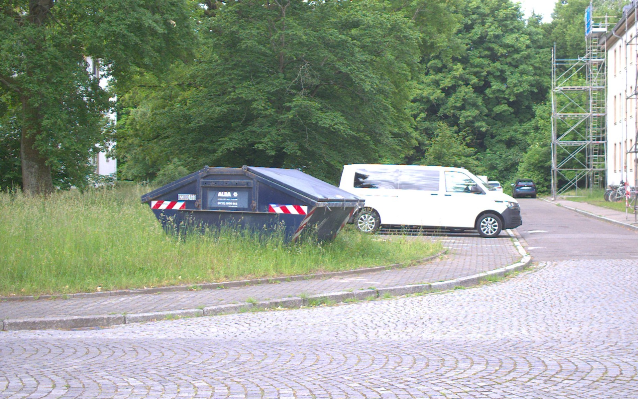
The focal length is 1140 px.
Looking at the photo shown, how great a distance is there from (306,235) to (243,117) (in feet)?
114

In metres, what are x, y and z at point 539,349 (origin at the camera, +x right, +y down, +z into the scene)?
(1.94, 1.33, 9.89)

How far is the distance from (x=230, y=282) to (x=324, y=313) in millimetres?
2938

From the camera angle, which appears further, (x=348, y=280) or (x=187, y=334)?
(x=348, y=280)

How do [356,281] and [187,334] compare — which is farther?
[356,281]

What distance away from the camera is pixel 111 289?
1524cm

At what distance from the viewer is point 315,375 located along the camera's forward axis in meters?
8.50

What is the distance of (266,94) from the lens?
4691cm

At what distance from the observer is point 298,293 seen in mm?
15656

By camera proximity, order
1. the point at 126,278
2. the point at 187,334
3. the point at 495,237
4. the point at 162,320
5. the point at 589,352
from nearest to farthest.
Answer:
the point at 589,352 < the point at 187,334 < the point at 162,320 < the point at 126,278 < the point at 495,237

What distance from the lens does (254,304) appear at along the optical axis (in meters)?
14.3

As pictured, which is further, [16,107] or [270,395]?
[16,107]

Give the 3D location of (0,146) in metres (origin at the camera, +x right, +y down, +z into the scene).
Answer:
(-12.38, -1.90, 44.62)

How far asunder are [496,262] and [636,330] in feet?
32.6

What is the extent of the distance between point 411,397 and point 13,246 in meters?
10.1

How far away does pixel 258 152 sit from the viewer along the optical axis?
51.6m

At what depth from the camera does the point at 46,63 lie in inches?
1306

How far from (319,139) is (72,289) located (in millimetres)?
34165

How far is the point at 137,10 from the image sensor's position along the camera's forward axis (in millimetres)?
34194

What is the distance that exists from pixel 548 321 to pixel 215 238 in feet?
22.4

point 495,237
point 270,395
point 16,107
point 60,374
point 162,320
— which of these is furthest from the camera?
point 16,107

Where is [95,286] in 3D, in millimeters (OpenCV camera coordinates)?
(-2975, 1210, 15314)

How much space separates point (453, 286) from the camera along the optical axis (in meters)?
17.1
